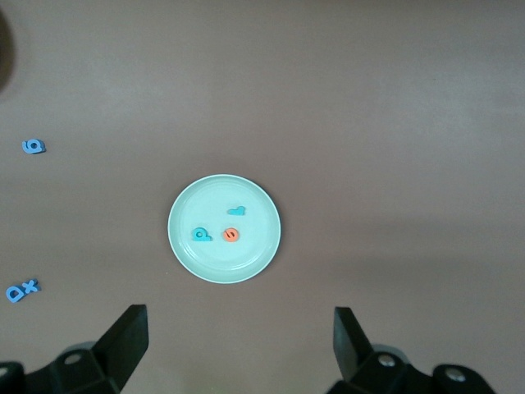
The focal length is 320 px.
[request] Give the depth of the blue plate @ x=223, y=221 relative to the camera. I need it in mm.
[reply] About 575 millimetres.
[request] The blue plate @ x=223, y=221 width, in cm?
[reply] About 20.0 centimetres.
